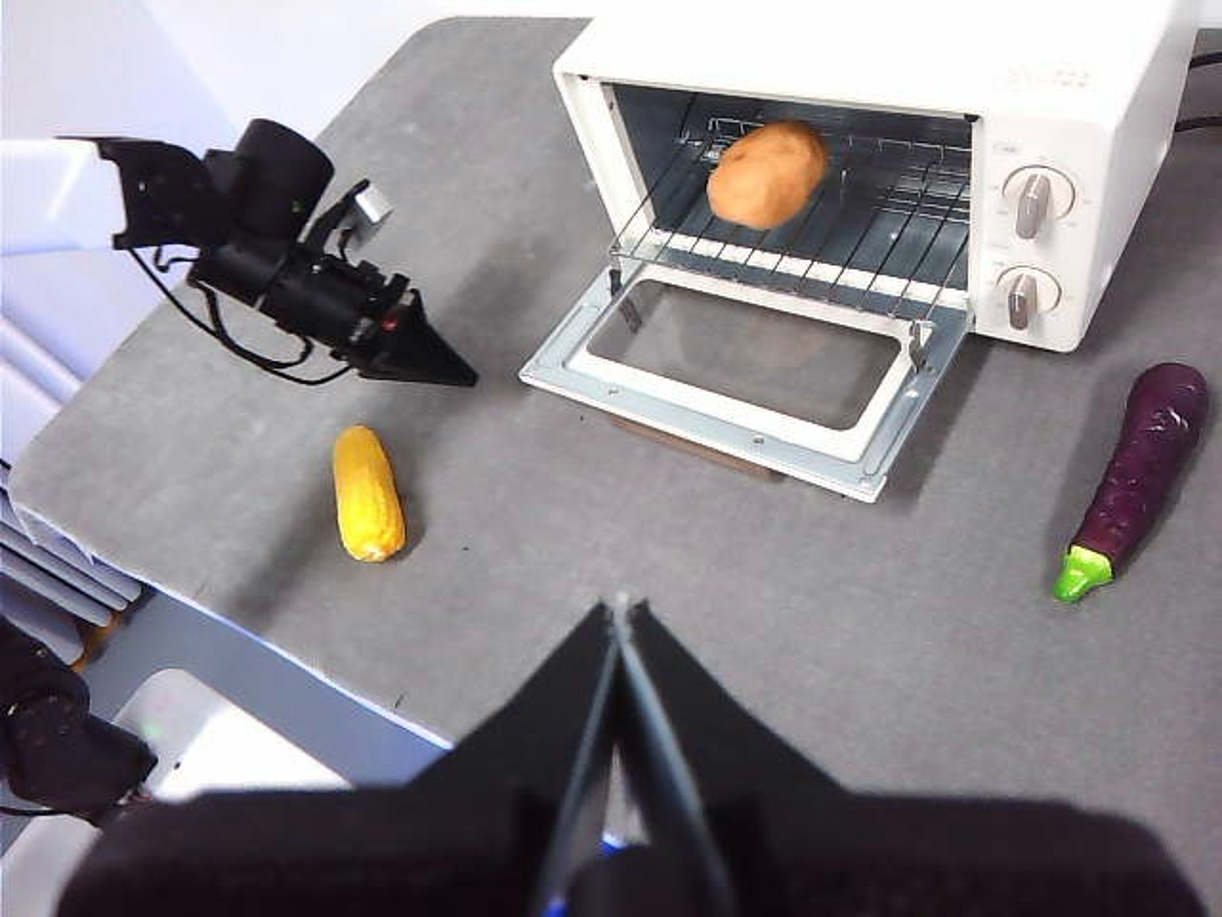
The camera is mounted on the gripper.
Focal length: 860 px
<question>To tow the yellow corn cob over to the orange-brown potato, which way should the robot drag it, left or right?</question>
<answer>right</answer>
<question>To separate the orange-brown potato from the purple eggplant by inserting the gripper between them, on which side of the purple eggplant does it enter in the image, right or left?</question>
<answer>left</answer>
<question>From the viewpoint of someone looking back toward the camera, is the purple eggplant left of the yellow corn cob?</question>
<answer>yes</answer>
